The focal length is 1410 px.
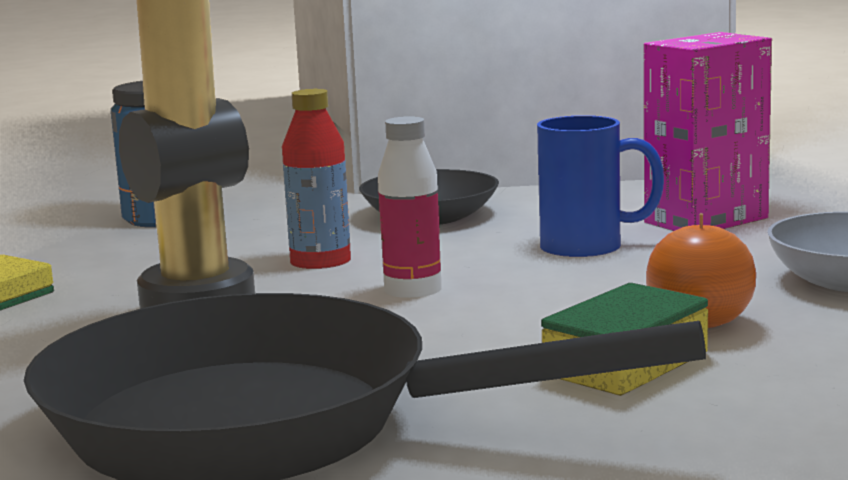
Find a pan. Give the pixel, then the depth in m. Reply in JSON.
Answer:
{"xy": [279, 378], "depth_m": 0.929}

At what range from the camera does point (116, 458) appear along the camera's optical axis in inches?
30.62

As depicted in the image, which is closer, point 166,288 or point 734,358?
point 734,358

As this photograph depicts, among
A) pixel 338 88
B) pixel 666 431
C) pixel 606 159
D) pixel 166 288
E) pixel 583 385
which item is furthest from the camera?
pixel 338 88

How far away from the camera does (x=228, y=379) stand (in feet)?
3.056

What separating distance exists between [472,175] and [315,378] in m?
0.485

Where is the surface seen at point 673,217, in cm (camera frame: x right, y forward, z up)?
(22.0, 124.5, 2.0)

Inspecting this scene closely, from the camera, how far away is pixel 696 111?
1.201 metres

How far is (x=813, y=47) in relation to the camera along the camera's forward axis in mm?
2280

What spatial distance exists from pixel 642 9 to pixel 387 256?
1.497 ft

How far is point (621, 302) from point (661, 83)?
34.6 centimetres

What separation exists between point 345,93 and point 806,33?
1.062 m

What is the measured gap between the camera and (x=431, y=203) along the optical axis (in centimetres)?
108.6

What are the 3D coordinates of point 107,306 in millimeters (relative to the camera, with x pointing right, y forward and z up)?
(-249, 1111, -52)

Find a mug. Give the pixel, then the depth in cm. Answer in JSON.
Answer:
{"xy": [587, 184], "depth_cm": 116.8}

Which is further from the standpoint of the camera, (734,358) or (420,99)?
(420,99)

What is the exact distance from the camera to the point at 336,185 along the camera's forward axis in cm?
117.5

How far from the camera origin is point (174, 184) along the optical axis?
1.018m

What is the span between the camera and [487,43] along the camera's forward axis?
1.402 meters
